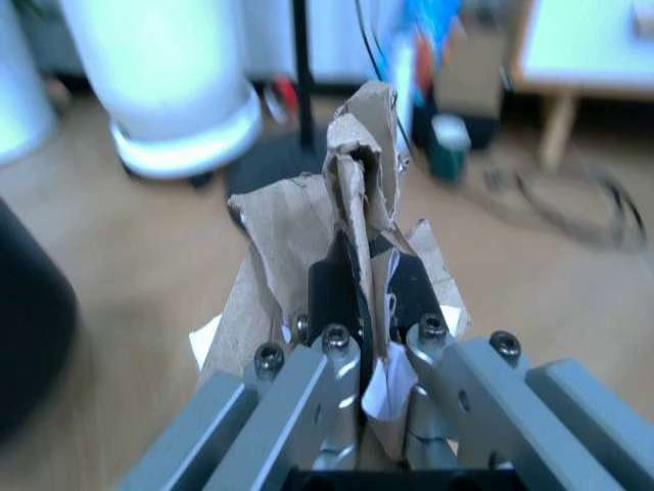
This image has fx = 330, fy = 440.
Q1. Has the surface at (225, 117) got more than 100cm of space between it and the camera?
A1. no

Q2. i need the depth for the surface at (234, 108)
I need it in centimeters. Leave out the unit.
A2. 85.8

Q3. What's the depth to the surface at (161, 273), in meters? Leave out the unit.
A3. 0.685

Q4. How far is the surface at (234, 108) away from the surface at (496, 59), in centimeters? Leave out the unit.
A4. 64.4

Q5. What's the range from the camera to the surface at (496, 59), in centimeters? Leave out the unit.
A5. 75.9

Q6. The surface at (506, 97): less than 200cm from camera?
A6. yes

